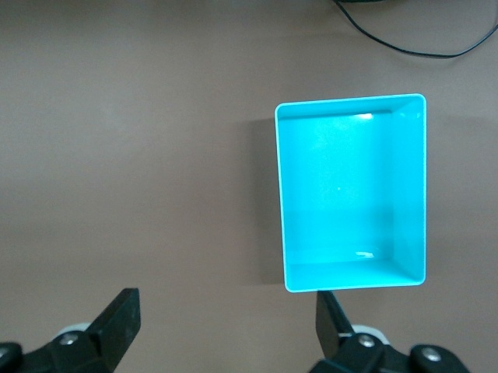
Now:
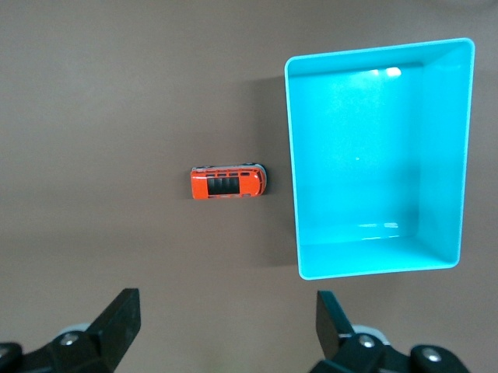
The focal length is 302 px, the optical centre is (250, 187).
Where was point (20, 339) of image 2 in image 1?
hidden
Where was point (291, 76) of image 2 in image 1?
[280, 119]
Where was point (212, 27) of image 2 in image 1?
[217, 77]
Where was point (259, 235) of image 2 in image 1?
[251, 255]
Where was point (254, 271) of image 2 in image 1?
[246, 289]
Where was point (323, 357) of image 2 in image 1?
on the gripper
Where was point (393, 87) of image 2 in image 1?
[367, 129]
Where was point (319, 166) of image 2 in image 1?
[305, 195]
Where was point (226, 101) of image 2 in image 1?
[226, 137]
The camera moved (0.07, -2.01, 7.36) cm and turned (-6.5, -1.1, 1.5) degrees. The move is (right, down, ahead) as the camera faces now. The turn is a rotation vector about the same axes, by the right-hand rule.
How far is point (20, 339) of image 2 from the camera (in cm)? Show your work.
Same point in image 1: hidden, so can't triangulate
Estimated depth ≈ 61.2 cm
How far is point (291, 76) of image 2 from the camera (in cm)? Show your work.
Same point in image 1: (280, 119)
Lens distortion: small
Without the rotation = (280, 119) rotated by (6.5, 1.1, -1.5) degrees = (285, 81)
Disparity in x = 285 − 291 = -6 px, too small to triangulate
Estimated depth ≈ 48.5 cm
